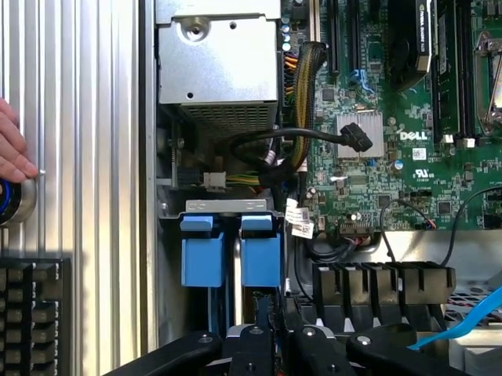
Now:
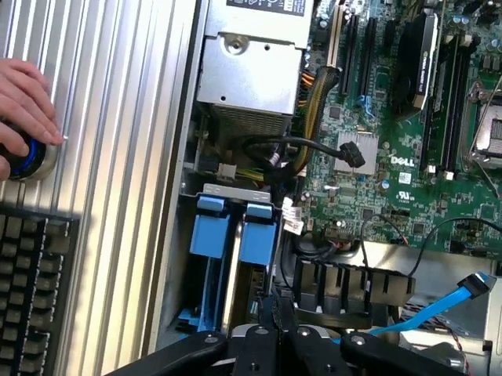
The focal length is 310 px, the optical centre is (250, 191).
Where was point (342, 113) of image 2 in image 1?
[336, 94]
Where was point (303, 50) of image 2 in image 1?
[276, 21]
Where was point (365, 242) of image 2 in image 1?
[387, 232]
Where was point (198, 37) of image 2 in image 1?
[147, 27]
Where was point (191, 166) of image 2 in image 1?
[169, 182]
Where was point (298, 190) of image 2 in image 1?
[301, 188]
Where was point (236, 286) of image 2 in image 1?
[244, 316]
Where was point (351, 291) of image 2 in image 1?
[381, 295]
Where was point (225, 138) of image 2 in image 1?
[209, 143]
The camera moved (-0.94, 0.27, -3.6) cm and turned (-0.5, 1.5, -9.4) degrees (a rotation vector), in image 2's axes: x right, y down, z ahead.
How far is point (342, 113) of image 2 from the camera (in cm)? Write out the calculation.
Same point in image 1: (336, 94)
Lens distortion: small
Corrected for the turn = (336, 94) rotated by (0.5, -1.5, 9.4) degrees = (342, 106)
Disparity in y = 106 − 113 = -7 px, too small to triangulate
Depth by eye ≈ 34.4 cm
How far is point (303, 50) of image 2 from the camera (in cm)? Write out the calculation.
Same point in image 1: (276, 21)
Lens distortion: small
Corrected for the turn = (276, 21) rotated by (0.5, -1.5, 9.4) degrees = (296, 24)
Disparity in y = 24 − 50 = -26 px
Pixels from centre = 24 − 191 = -167 px
Depth = (focal length × move down − pixels from centre × move ahead) ÷ disparity = (310 × 0.27 − (-167) × (-3.6)) ÷ (-26) = (83.7 − 601.2) ÷ (-26) = -517.5 ÷ (-26) = 19.9 cm
